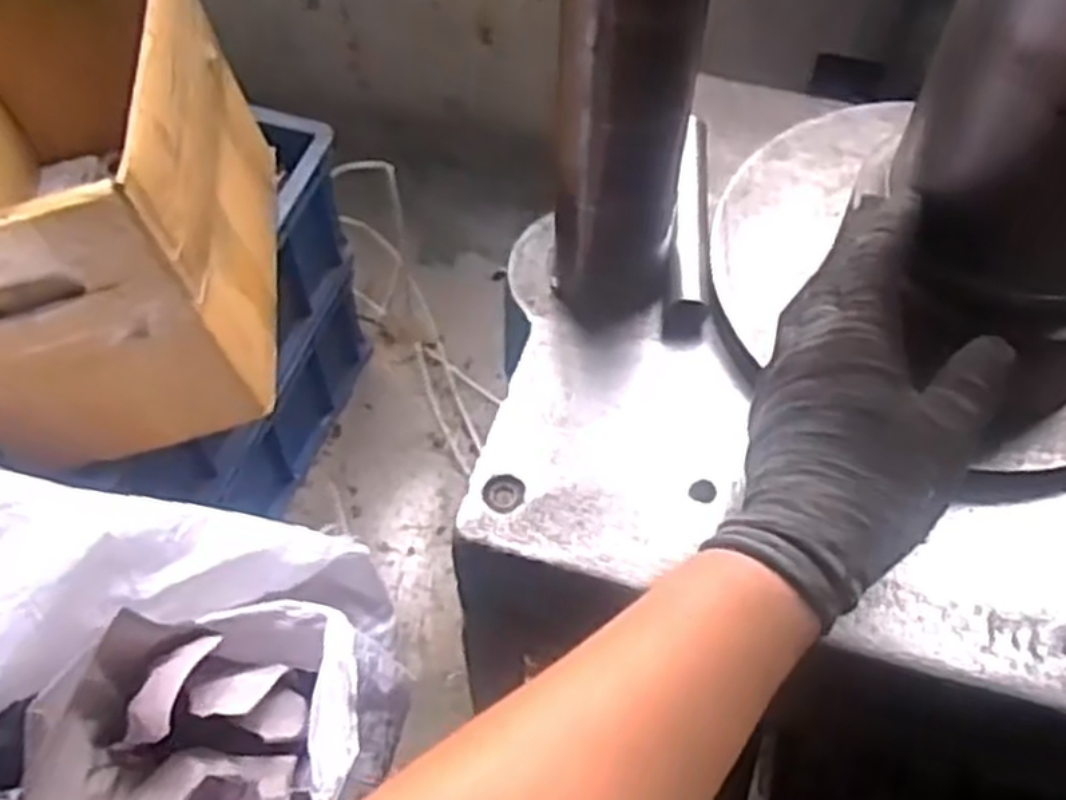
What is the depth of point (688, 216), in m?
0.576
